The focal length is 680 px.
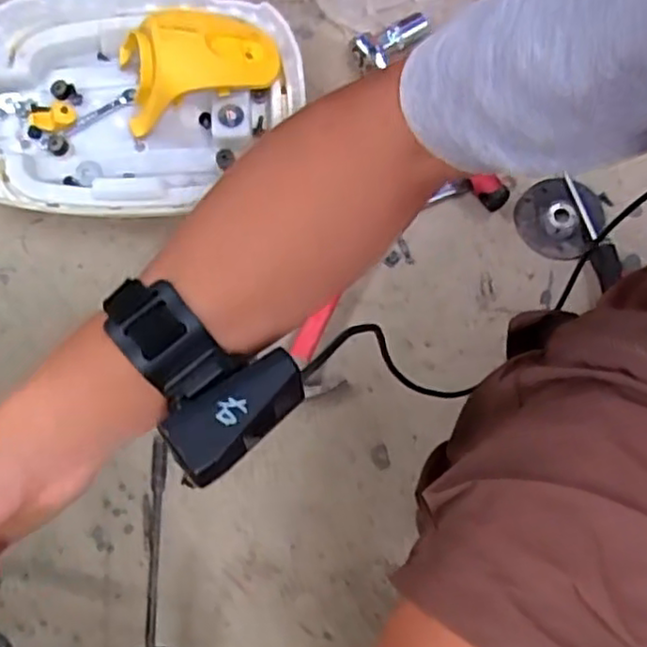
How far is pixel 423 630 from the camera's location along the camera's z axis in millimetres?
309

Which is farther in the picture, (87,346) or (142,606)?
(142,606)

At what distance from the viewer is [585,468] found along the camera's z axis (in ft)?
1.092

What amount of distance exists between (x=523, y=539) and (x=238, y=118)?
534 mm

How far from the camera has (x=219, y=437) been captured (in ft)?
0.981

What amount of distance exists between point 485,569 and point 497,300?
39.7cm

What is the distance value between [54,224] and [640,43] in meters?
0.597

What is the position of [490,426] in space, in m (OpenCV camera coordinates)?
(0.109, 0.068, 0.432)

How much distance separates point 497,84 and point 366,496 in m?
0.429

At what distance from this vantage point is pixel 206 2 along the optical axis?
76.3cm

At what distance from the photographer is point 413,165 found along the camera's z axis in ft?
1.029

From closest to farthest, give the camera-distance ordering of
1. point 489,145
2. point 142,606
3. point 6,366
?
1. point 489,145
2. point 142,606
3. point 6,366

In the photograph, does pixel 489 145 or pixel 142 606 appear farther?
pixel 142 606

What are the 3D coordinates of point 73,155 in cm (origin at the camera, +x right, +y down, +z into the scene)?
(-26.0, -17.2, 72.3)

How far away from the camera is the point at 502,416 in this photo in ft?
1.405

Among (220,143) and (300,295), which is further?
(220,143)

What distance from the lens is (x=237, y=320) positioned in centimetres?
31.9

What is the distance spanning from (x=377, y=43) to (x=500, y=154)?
517 mm

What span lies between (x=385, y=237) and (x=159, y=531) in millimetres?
400

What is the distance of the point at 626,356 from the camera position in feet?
1.212

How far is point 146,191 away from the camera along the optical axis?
691 mm

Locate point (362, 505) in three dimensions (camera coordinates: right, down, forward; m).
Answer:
(0.036, 0.169, 0.608)

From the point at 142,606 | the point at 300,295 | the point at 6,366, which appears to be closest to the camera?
the point at 300,295
